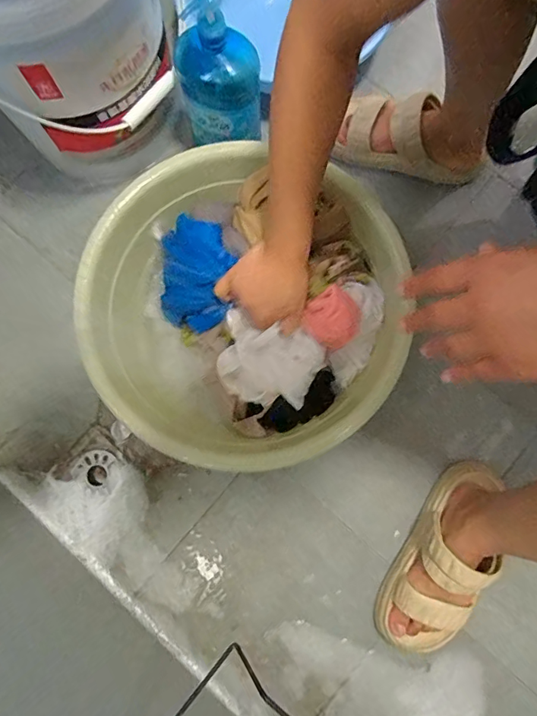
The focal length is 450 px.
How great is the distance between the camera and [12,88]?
509 millimetres

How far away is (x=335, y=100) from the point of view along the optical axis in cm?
39.9

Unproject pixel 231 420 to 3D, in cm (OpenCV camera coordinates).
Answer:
(-4.7, 8.0, 57.7)

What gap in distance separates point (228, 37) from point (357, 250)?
1.026ft

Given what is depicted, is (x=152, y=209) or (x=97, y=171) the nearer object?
(x=152, y=209)

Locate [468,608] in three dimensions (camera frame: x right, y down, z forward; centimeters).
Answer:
(25.5, 31.9, 57.1)

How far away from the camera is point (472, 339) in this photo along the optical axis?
276mm

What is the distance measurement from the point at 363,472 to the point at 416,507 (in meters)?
0.09

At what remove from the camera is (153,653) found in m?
0.58

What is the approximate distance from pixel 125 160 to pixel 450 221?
23.06 inches

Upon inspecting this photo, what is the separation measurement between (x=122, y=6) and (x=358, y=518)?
697 mm

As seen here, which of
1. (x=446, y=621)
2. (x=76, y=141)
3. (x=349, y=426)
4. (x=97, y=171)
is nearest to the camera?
(x=349, y=426)

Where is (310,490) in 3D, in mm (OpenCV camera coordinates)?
(63, 199, 671)

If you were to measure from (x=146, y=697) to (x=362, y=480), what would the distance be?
1.255ft

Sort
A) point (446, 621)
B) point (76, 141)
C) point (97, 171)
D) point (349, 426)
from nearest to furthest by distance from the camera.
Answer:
point (349, 426), point (446, 621), point (76, 141), point (97, 171)

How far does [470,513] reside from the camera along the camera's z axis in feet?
1.82

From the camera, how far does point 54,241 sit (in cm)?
70.5

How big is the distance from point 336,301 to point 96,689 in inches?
19.33

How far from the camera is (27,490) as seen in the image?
2.145 feet

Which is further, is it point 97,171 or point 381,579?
point 97,171

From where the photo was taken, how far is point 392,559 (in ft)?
2.06

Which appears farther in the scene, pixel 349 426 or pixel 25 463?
pixel 25 463

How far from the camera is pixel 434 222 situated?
0.85 meters
